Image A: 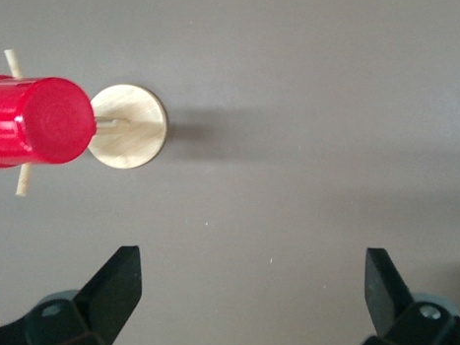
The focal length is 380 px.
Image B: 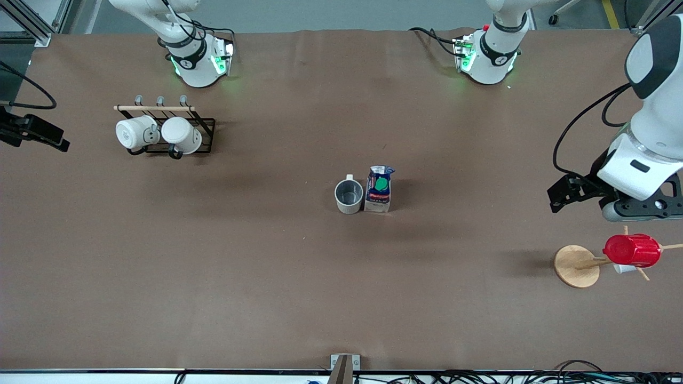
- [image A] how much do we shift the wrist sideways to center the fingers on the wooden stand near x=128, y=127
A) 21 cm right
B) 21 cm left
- B
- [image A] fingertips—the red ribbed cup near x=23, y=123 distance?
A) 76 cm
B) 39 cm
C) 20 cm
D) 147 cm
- C
